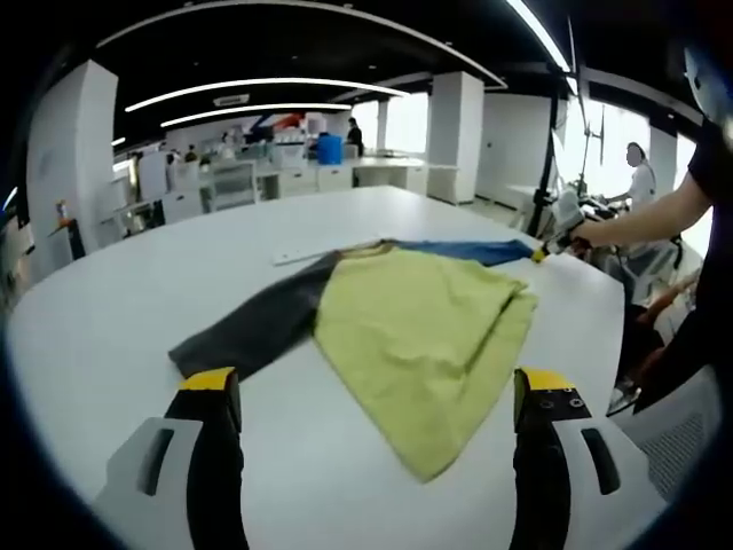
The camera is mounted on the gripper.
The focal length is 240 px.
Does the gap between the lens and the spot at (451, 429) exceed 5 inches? yes
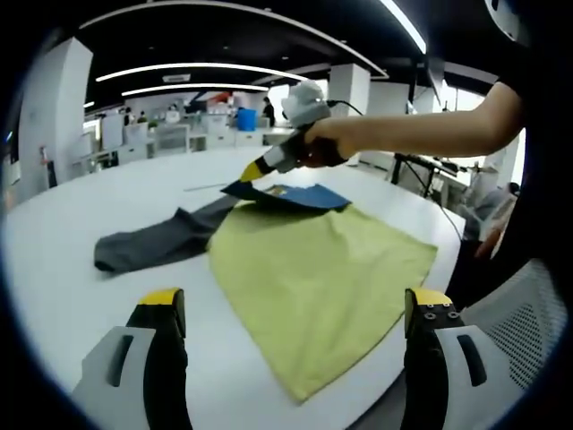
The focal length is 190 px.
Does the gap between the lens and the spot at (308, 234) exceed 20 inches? no
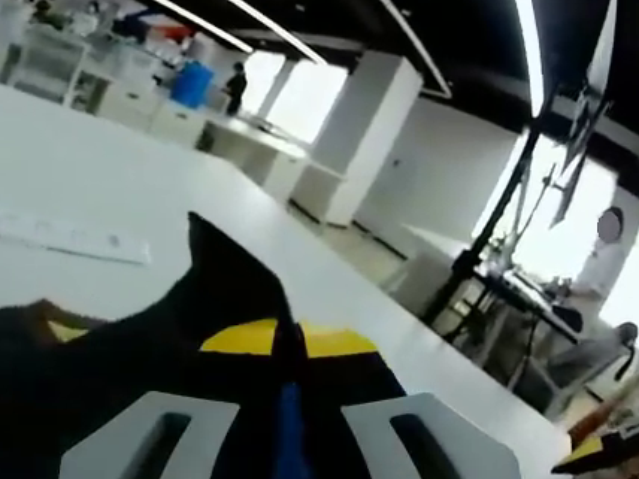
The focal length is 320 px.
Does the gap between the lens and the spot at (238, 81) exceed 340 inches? no
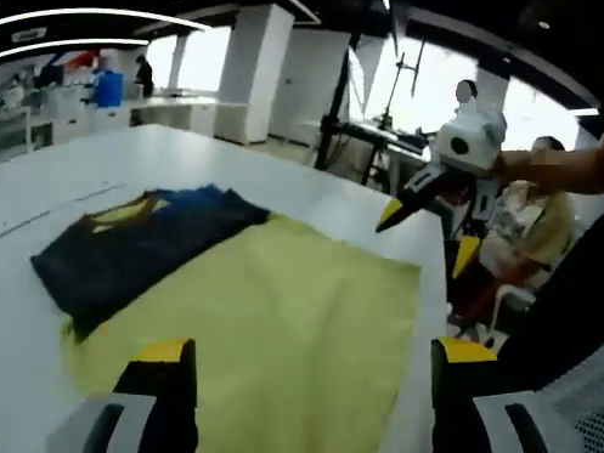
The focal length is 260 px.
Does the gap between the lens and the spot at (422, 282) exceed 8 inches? yes
